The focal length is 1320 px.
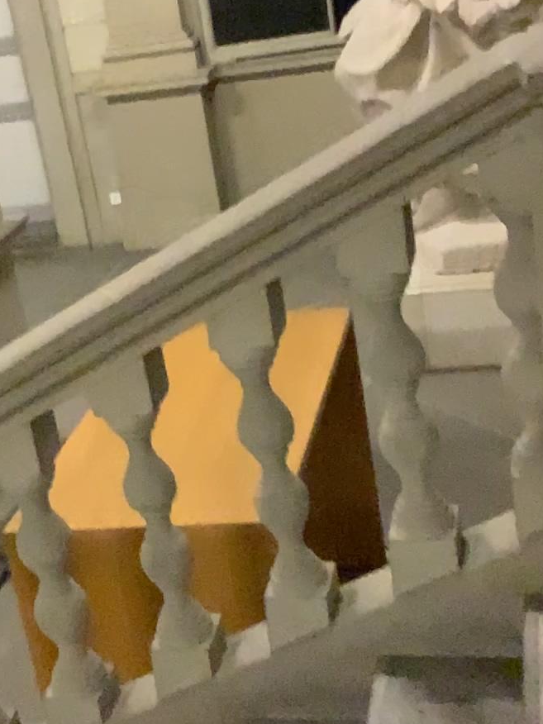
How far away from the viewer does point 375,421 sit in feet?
8.50

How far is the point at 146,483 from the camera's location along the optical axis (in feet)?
8.93

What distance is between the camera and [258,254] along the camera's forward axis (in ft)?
7.92

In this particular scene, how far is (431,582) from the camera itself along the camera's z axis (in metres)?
2.65

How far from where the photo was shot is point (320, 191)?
237 centimetres

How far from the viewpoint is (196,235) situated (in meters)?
2.53

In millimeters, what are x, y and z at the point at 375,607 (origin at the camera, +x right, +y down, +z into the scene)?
(209, 492, 2700)

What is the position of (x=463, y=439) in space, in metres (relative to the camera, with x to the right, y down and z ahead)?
(0.37, 0.15, 2.57)

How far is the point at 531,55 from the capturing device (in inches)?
86.3

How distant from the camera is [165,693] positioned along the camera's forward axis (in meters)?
2.94

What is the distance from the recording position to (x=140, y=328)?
2.53m
